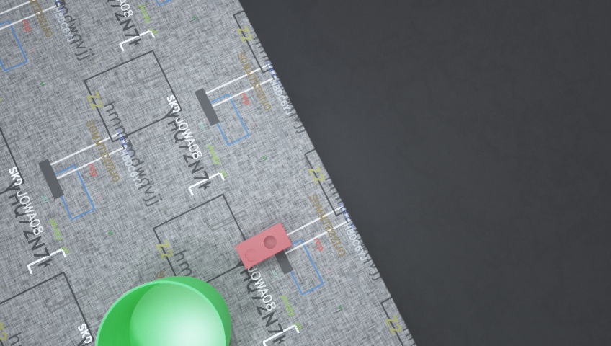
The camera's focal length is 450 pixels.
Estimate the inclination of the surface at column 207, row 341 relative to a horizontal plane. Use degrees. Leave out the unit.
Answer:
0
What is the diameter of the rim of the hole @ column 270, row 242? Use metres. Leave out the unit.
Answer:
0.02
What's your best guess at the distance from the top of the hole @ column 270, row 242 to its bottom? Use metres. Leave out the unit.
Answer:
0.01
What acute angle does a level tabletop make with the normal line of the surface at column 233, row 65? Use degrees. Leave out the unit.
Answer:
90
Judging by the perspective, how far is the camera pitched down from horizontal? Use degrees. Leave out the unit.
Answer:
81
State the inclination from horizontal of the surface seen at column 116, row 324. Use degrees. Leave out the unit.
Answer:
88
